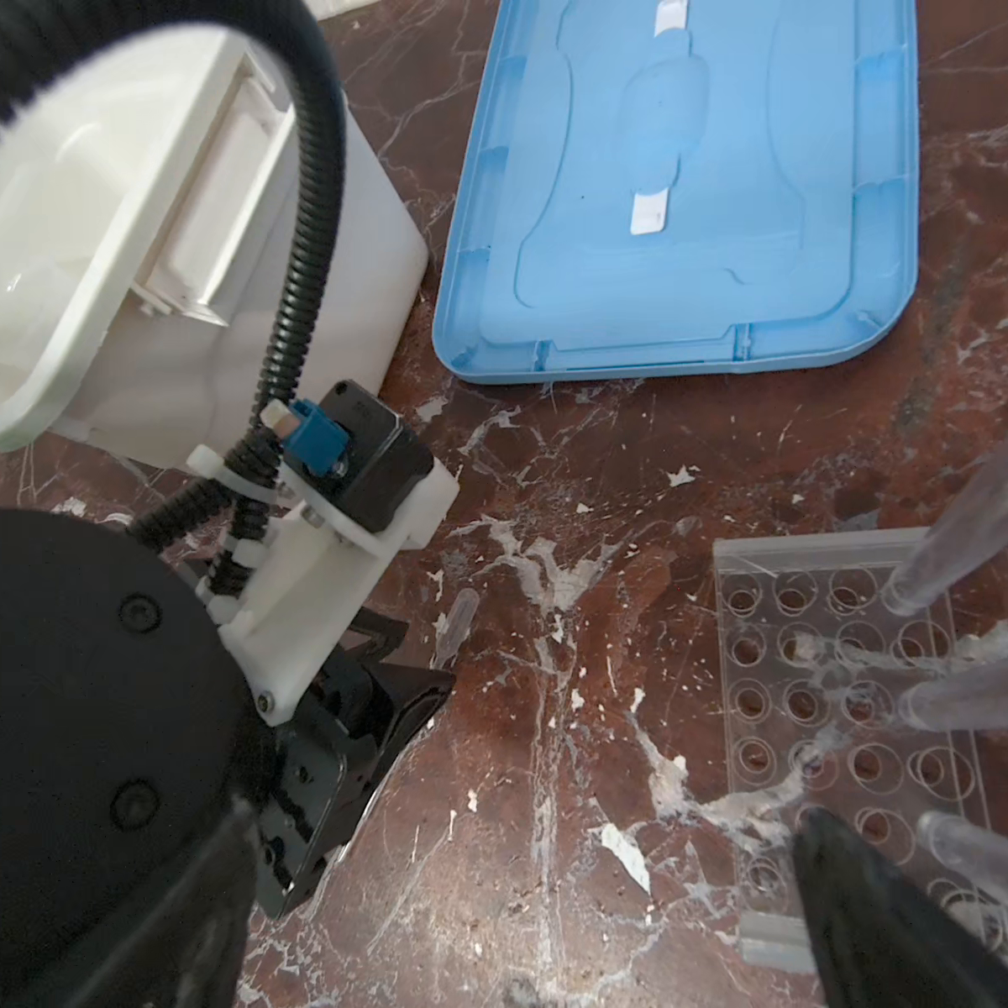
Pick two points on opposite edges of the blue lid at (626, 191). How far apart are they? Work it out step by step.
Real span ~ 25.6 cm
Edges: (459, 191), (916, 191)
Span in pixels = 916 - 459 = 457 px
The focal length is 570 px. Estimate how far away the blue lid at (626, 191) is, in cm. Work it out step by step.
Depth = focal length * real span / span in pixels = 570 * 25.6 / 457 = 31.9 cm
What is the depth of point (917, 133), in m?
0.26
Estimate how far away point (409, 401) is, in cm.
35.7
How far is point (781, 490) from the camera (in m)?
0.26
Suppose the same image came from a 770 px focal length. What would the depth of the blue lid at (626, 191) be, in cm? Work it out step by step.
Depth = focal length * real span / span in pixels = 770 * 25.6 / 457 = 43.1 cm
